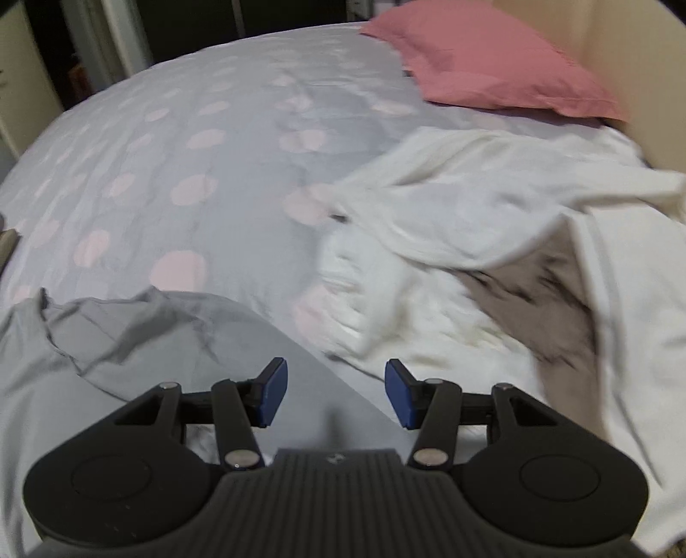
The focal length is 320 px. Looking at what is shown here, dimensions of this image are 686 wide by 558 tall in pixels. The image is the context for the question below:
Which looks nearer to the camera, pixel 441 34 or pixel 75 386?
pixel 75 386

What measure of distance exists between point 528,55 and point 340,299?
2.190 feet

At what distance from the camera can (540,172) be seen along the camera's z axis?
23.0 centimetres

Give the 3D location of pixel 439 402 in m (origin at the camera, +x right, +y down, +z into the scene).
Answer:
(0.027, 0.031, 0.081)

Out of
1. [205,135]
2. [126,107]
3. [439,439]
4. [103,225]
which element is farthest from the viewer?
[126,107]

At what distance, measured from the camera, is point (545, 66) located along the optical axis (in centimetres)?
43.8

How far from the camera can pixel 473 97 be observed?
1.579 ft

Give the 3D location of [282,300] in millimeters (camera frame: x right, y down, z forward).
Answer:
(-53, 10, 297)

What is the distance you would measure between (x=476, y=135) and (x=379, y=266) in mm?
264

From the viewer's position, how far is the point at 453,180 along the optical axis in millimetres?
340

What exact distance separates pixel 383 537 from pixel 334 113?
57.2 centimetres

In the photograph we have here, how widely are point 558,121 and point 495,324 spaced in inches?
22.33

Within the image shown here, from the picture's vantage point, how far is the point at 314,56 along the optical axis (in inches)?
28.18

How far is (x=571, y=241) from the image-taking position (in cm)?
18.2

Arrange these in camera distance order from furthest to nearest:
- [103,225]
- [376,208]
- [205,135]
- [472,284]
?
[205,135] > [103,225] > [376,208] > [472,284]

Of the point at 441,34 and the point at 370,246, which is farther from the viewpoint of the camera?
the point at 441,34

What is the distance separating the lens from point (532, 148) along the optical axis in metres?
0.296

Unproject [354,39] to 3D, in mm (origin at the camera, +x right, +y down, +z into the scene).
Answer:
(49, -816, 819)

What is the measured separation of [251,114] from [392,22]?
0.594 m

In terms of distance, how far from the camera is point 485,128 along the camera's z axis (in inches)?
18.17

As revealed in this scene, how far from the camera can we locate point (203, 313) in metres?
0.287

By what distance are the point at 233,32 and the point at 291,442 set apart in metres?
2.331

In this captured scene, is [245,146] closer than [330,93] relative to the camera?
Yes
